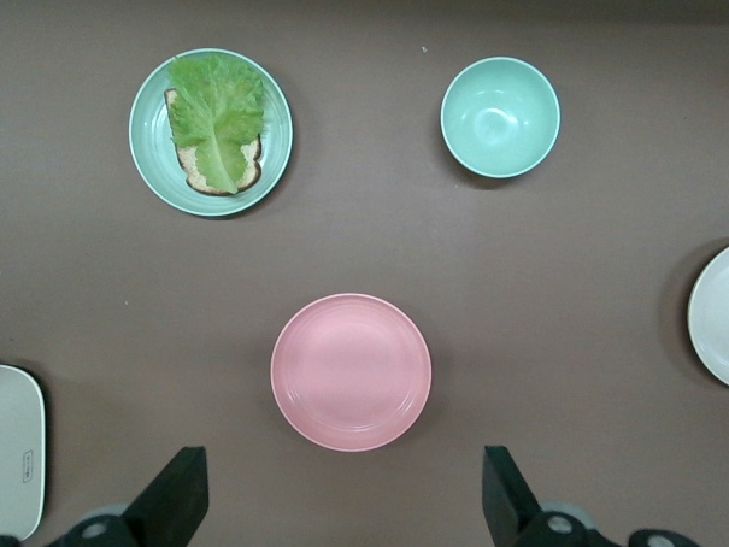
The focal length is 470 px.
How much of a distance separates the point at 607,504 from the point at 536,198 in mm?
406

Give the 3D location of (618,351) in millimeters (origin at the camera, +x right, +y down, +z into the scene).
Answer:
(322, 99, 579)

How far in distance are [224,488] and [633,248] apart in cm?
60.9

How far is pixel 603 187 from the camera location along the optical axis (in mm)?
569

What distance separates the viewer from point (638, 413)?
58.2 cm

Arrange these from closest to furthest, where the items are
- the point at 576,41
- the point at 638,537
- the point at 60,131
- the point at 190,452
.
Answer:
the point at 638,537, the point at 190,452, the point at 576,41, the point at 60,131

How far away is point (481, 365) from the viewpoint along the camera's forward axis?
58.9 cm

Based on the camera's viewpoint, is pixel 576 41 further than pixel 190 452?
Yes

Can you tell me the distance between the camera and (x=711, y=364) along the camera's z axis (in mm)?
556

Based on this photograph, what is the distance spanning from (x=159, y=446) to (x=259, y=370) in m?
0.170

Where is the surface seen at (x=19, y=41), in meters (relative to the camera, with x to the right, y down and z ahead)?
(-0.429, -0.289, 0.593)

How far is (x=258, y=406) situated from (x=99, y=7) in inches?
21.15

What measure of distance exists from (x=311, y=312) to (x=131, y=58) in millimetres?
388

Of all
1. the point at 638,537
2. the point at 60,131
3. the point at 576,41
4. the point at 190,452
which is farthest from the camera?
the point at 60,131

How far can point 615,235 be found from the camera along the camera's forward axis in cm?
57.1

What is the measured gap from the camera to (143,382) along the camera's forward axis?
24.04 inches

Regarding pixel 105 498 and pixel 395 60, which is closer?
pixel 395 60

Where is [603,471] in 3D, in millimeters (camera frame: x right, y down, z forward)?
(308, 256, 588)

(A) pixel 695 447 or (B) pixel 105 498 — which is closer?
(A) pixel 695 447

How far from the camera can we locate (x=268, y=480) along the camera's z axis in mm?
611

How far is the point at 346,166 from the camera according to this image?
1.912ft

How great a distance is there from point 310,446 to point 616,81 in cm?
59.7

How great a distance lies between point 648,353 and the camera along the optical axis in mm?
577
